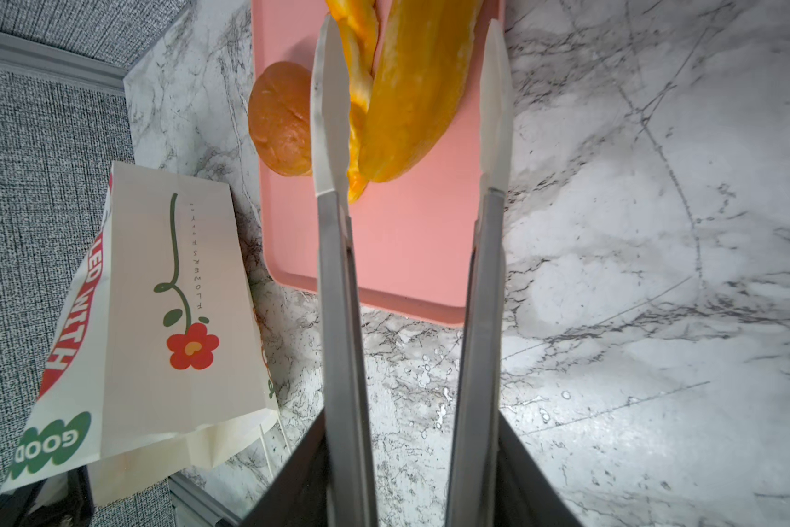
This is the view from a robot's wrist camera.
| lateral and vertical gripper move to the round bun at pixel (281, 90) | 110 millimeters to the left, 78 millimeters up |
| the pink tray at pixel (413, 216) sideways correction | 2 millimeters to the right |
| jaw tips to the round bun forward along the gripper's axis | 233 millimeters |
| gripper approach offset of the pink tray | 177 millimeters |
